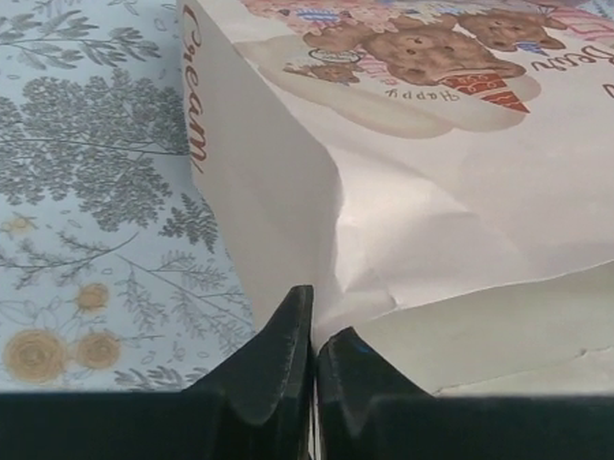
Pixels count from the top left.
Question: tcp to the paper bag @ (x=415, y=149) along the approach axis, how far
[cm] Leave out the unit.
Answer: 3.4

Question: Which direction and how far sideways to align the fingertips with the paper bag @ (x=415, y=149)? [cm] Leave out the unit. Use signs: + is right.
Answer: 2.8

